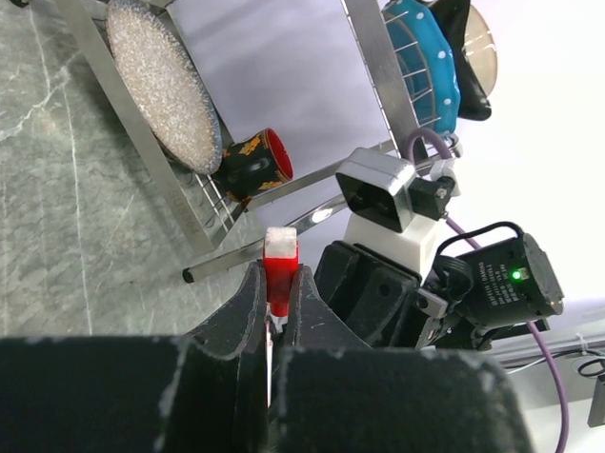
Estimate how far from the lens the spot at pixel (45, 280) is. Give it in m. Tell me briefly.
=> Its depth is about 0.354m.
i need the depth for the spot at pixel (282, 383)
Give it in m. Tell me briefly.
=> That's 0.032m.
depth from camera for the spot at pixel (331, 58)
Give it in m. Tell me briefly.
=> About 0.766m.
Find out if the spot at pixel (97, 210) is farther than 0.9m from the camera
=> no
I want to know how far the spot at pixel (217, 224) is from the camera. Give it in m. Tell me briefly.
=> 0.608m or so.
